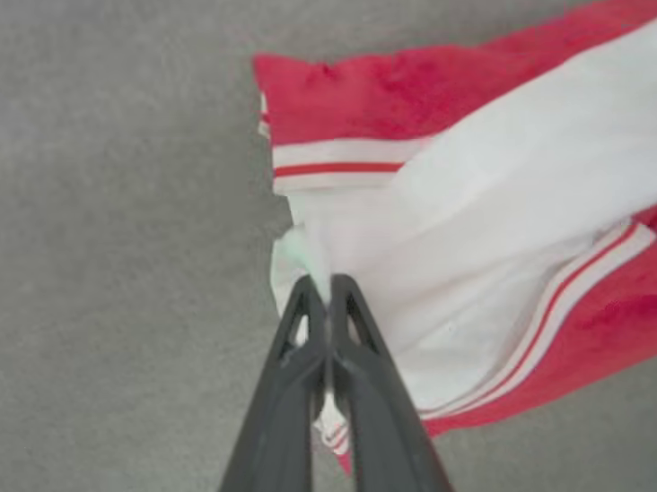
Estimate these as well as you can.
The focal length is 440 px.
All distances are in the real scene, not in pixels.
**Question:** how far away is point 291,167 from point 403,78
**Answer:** 2.4 inches

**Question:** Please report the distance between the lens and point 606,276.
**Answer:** 7.3 inches

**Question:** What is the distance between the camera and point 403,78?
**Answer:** 7.2 inches

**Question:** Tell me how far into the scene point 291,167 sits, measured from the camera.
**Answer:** 7.1 inches

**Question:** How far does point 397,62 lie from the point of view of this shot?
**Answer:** 7.3 inches

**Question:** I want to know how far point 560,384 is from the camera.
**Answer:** 8.0 inches

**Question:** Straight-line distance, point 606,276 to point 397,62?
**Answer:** 5.0 inches

